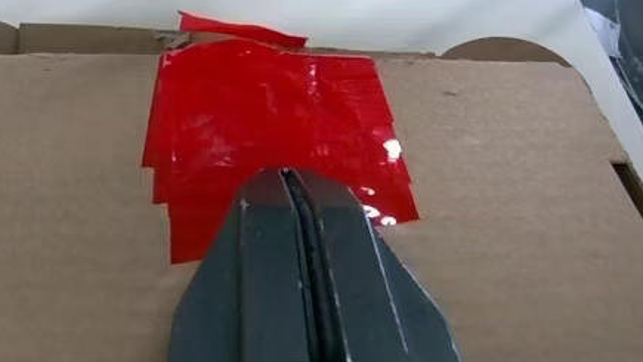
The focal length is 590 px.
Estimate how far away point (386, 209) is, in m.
0.108
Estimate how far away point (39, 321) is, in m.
0.089
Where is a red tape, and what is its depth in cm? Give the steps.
Position in the image: (274, 129)
Opposite edges: (143, 146), (387, 102)
Size in pixels = √((387 - 143)² + (146 - 102)²) = 248 px
Actual size ≈ 5.1 cm
Depth = focal length · actual size / size in pixels = 590 · 5.1 / 248 = 12.1 cm
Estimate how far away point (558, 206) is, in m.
0.110
